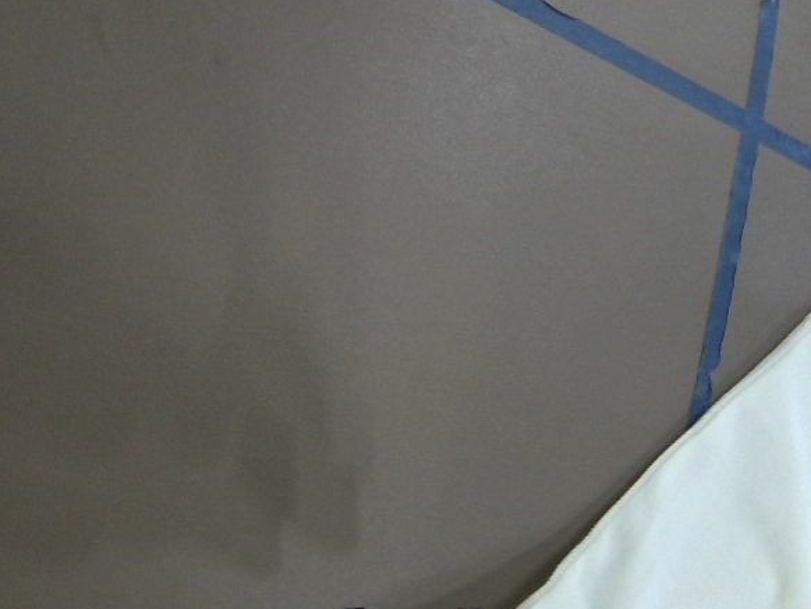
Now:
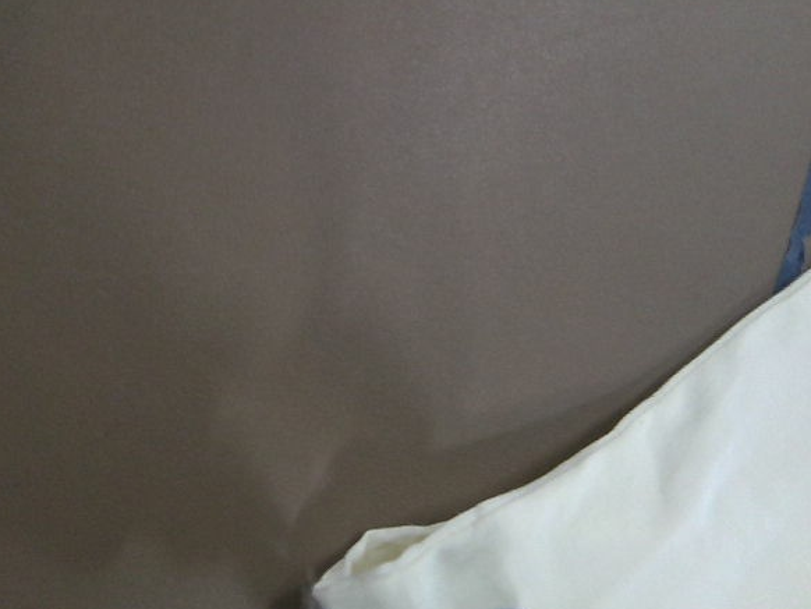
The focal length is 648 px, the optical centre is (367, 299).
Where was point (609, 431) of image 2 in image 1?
[544, 582]
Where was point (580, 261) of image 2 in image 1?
[506, 427]
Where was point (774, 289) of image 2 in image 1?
[686, 423]
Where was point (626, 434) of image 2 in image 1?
[559, 584]
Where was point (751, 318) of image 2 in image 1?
[667, 456]
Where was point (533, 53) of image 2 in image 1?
[448, 248]
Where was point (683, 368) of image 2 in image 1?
[608, 512]
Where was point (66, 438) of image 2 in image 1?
out of view
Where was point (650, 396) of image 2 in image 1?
[580, 540]
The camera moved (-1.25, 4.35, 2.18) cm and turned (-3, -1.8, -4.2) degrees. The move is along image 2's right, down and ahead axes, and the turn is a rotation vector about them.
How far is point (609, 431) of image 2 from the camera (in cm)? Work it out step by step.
Match in image 1: (544, 582)
Lens distortion: small
Corrected for the turn = (544, 582) rotated by (3, 1.8, 4.2) degrees = (542, 557)
Parallax in y = 557 − 431 = 126 px
Pixels from centre = 557 − 299 = 258 px
Depth = (focal length × move down − pixels from centre × move ahead) / parallax = (648 × 4.35 − 258 × 2.18) / 126 = (2818.8 − 562.44) / 126 = 2256.36 / 126 = 17.9 cm
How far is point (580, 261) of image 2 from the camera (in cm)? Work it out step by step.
Match in image 1: (506, 427)
Lens distortion: small
Corrected for the turn = (506, 427) rotated by (3, 1.8, 4.2) degrees = (518, 403)
Parallax in y = 403 − 261 = 142 px
Pixels from centre = 403 − 299 = 104 px
Depth = (focal length × move down − pixels from centre × move ahead) / parallax = (648 × 4.35 − 104 × 2.18) / 142 = (2818.8 − 226.72) / 142 = 2592.08 / 142 = 18.3 cm
